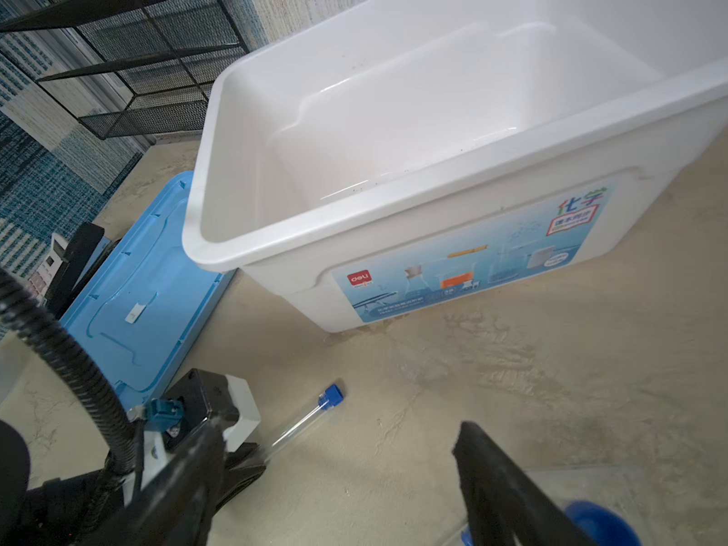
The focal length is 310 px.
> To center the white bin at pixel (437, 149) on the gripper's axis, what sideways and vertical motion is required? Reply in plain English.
You'd go 124 millimetres right and 41 millimetres up.
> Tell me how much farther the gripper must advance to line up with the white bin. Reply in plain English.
Approx. 335 millimetres.
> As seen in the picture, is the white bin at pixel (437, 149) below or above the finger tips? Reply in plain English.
The white bin at pixel (437, 149) appears above the finger tips in the picture.
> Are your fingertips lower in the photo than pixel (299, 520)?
No.
